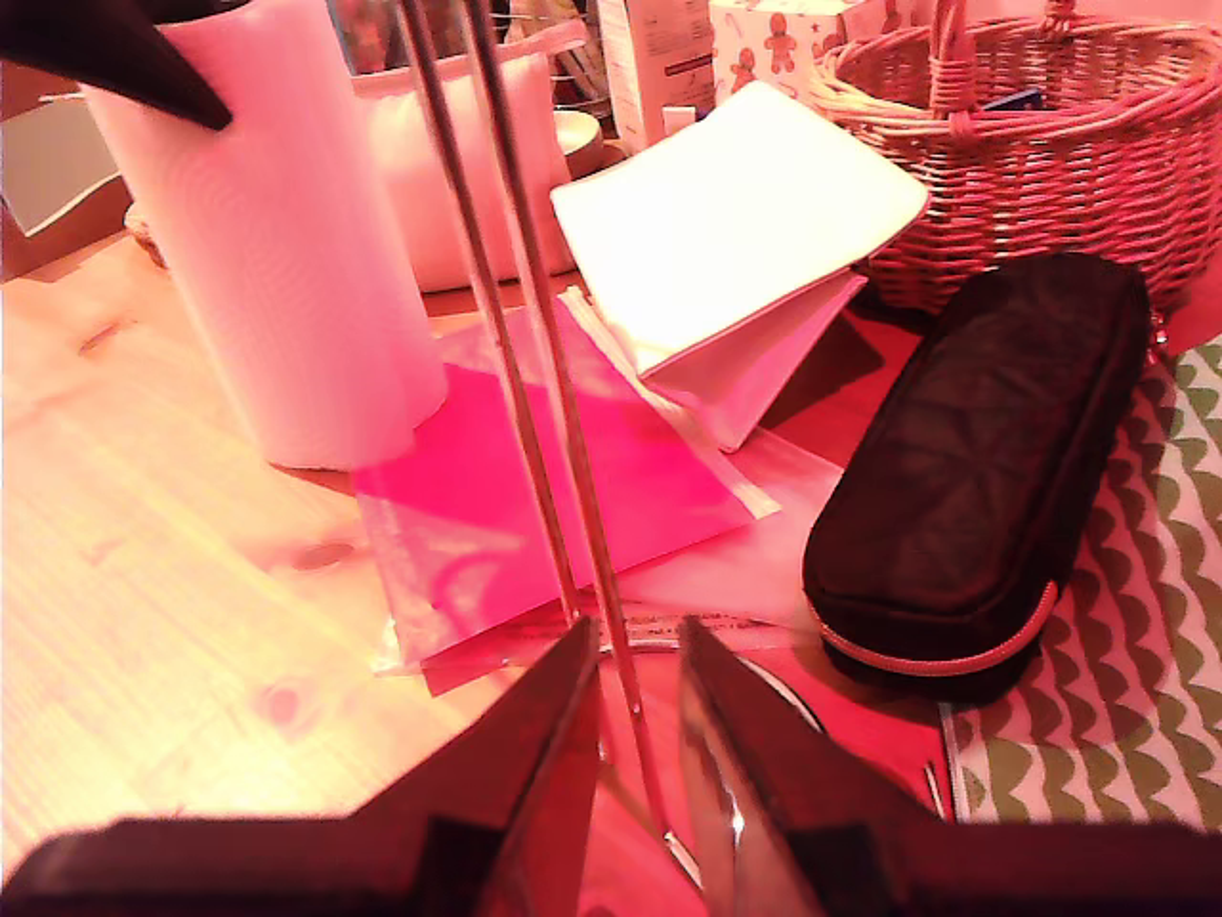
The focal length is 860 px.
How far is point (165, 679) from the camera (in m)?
0.361
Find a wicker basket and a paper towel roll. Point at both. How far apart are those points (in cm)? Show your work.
Wicker basket: pixel (1110, 172), depth ≈ 39.1 cm
Paper towel roll: pixel (270, 211), depth ≈ 35.9 cm
Offset in the image plane ≈ 36.6 cm
Depth offset = 39.1 − 35.9 = 3.2 cm
Straight-line distance = √(offset in the image plane² + depth offset²) = √(36.6² + 3.2²) = 36.7 cm
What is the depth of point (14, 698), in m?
0.364
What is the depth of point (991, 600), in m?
0.263
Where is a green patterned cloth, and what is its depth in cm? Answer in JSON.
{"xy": [1110, 726], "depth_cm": 26.9}
